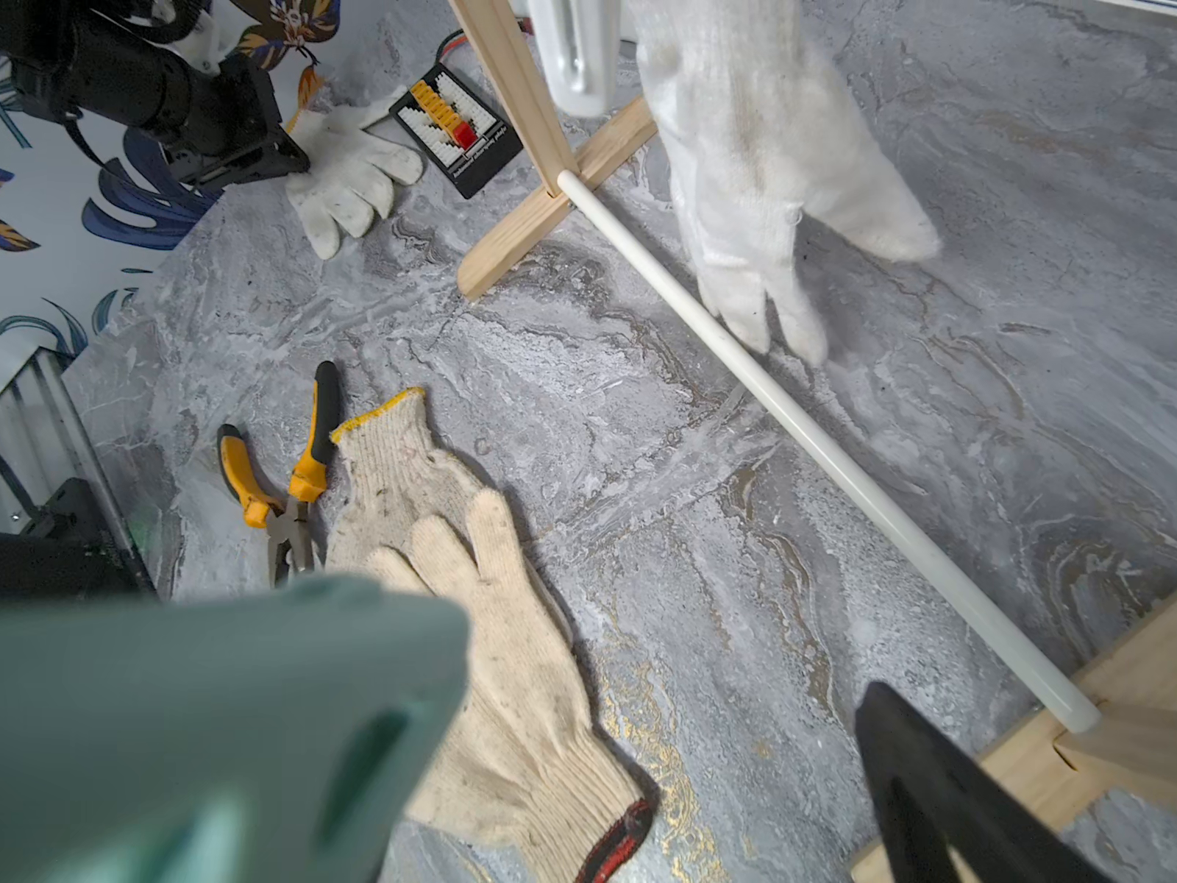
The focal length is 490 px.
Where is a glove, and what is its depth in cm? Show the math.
Pixel: (769, 142)
Edge pixels: (675, 211), (853, 103)
Span in the image = √((853 − 675)² + (211 − 103)²) = 208 px
Physical span ≈ 9.0 cm
Distance = focal length × physical span / span in the image = 490 × 9.0 / 208 = 21.2 cm
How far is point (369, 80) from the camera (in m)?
0.530
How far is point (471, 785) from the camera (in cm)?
26.3
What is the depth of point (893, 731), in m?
0.083
